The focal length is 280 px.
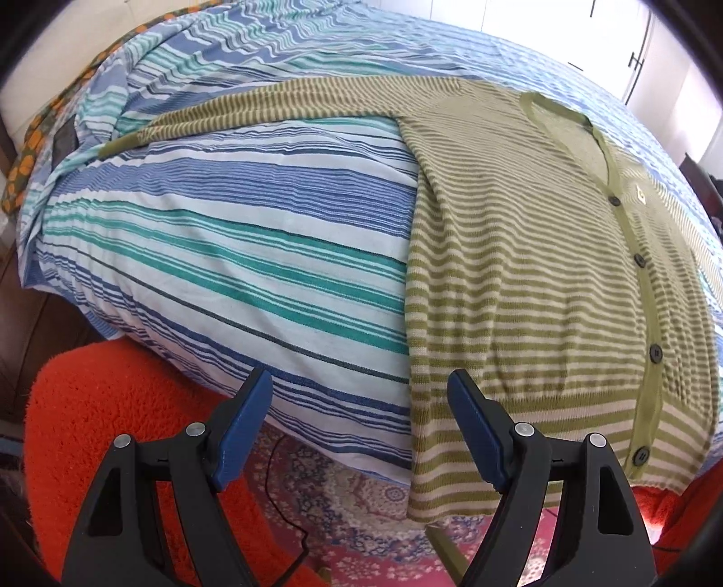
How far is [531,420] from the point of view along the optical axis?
0.390 ft

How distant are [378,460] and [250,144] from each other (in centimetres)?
28.0

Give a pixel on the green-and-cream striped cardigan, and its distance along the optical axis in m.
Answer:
(533, 253), 0.156 m

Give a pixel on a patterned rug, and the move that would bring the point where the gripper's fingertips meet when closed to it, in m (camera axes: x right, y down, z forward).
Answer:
(357,492), offset (-0.001, 0.378, 0.357)

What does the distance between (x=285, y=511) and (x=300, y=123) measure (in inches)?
27.21

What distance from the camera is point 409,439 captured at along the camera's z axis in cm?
13.2

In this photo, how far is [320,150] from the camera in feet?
0.674

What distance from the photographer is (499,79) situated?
1.240 ft

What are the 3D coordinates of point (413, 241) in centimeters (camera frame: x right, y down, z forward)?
(3.2, -3.3, 15.9)

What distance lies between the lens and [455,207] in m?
0.169

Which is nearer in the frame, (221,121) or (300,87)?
(221,121)

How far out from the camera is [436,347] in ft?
0.448

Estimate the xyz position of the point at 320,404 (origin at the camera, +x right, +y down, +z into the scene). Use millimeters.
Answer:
(-20, 55, 138)

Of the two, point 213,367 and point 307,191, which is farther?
point 307,191

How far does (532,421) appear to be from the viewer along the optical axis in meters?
0.119

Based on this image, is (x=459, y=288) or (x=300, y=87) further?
(x=300, y=87)

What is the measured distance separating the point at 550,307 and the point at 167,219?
273 mm

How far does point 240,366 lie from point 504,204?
0.658ft

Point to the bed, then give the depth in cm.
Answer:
(235, 253), 15.8 cm

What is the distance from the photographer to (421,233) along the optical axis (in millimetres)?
160
